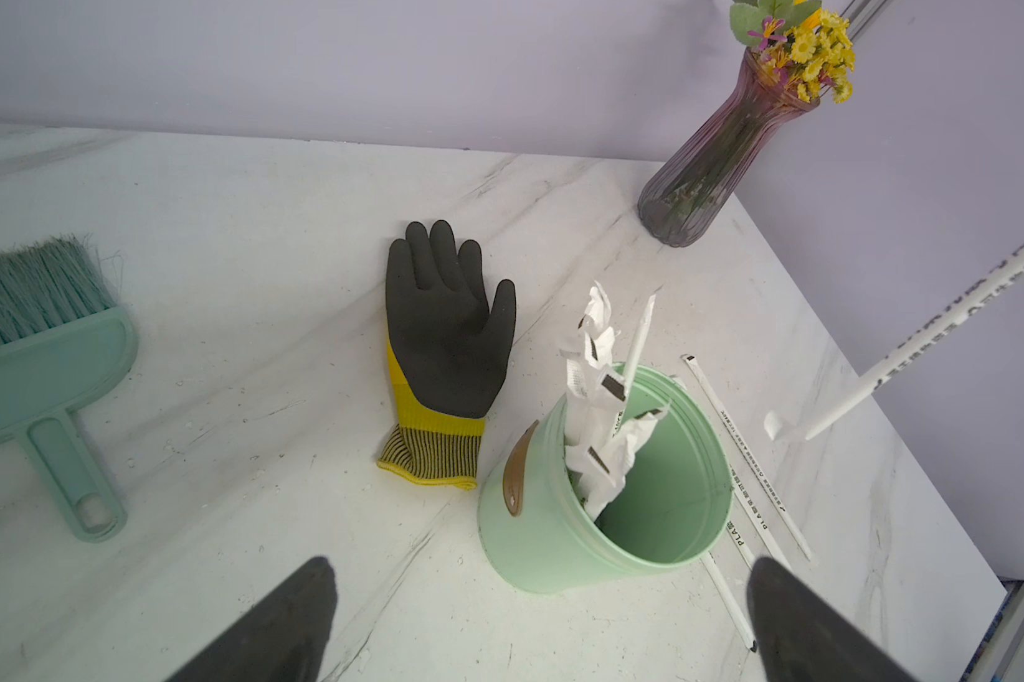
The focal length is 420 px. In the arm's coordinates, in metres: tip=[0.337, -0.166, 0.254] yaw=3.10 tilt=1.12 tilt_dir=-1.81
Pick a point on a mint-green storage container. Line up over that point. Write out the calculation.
Mint-green storage container: at (550, 552)
Spot straight below the gripper: (412, 630)
Gap right in the image ≈ 0.056 m
Gap up in the image ≈ 0.031 m
Image right, in the arm's axes = (cos(yaw), sin(yaw)) = (cos(3.10), sin(3.10)) = (-0.999, 0.042)
Image up, in the arm's axes = (-sin(yaw), cos(yaw)) = (-0.042, -0.999)
Move = gap right × image right + gap up × image up = 0.056 × (-0.999, 0.042) + 0.031 × (-0.042, -0.999) = (-0.057, -0.029) m
New position = tip + move = (0.337, -0.166) + (-0.057, -0.029) = (0.280, -0.195) m
Distance to move = √((-0.057)² + (-0.029)²) = 0.064 m
Lined up before moving (within 0.02 m)? 0.064 ≥ 0.02, so no
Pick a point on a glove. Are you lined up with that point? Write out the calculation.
Glove: at (451, 337)
Spot straight below the gripper: (412, 630)
Gap right in the image ≈ -0.005 m, after correcting for the viewing angle (in raw pixels, the point is right of the landing spot)
Gap up in the image ≈ 0.203 m
Image right, in the arm's axes = (cos(yaw), sin(yaw)) = (cos(3.10), sin(3.10)) = (-0.999, 0.042)
Image up, in the arm's axes = (-sin(yaw), cos(yaw)) = (-0.042, -0.999)
Move = gap right × image right + gap up × image up = -0.005 × (-0.999, 0.042) + 0.203 × (-0.042, -0.999) = (-0.004, -0.203) m
New position = tip + move = (0.337, -0.166) + (-0.004, -0.203) = (0.333, -0.369) m
Distance to move = √((-0.004)² + (-0.203)²) = 0.203 m
Lined up (within 0.02 m)? 0.203 ≥ 0.02, so no
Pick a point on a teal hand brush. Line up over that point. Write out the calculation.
Teal hand brush: at (52, 322)
Spot straight below the gripper: (412, 630)
Gap right in the image ≈ -0.256 m
Gap up in the image ≈ 0.153 m
Image right, in the arm's axes = (cos(yaw), sin(yaw)) = (cos(3.10), sin(3.10)) = (-0.999, 0.042)
Image up, in the arm's axes = (-sin(yaw), cos(yaw)) = (-0.042, -0.999)
Move = gap right × image right + gap up × image up = -0.256 × (-0.999, 0.042) + 0.153 × (-0.042, -0.999) = (0.249, -0.164) m
New position = tip + move = (0.337, -0.166) + (0.249, -0.164) = (0.586, -0.330) m
Distance to move = √(0.249² + (-0.164)²) = 0.298 m
Lined up before moving (within 0.02 m)? 0.298 ≥ 0.02, so no
